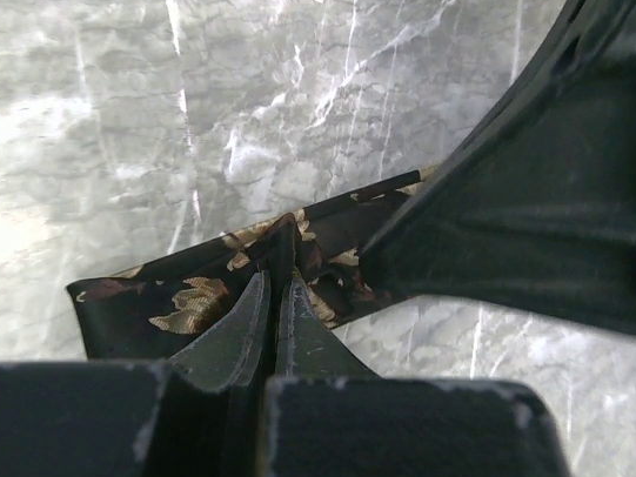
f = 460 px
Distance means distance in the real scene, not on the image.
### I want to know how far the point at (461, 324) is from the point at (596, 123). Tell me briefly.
Close to 6.0 inches.

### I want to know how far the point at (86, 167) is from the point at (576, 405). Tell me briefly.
Close to 11.1 inches.

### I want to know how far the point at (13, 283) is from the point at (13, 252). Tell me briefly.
Close to 0.4 inches.

